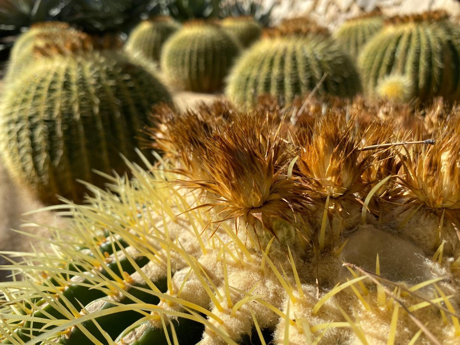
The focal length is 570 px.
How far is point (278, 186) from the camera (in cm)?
81.7
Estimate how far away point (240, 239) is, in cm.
84.4
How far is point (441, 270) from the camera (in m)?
0.809
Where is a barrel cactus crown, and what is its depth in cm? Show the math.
Pixel: (292, 70)
Endpoints: (229, 76), (353, 65)
Size in the image = sqrt((353 - 229)^2 + (76 - 65)^2) = 124 px
Actual size ≈ 45.0 cm
Depth = focal length * actual size / size in the image = 570 * 45.0 / 124 = 206.9 cm
